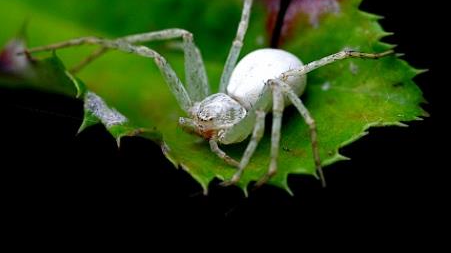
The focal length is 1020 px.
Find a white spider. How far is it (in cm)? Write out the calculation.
Location: (236, 85)
Edges: (29, 49), (314, 121)
Span in the image = √((314 - 29)² + (121 - 49)²) = 294 px
Physical span ≈ 1.5 cm
Depth = focal length × physical span / span in the image = 1020 × 1.5 / 294 = 5.2 cm
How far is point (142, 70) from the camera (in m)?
0.058
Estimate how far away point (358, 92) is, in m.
0.050
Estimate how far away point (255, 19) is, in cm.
5.6
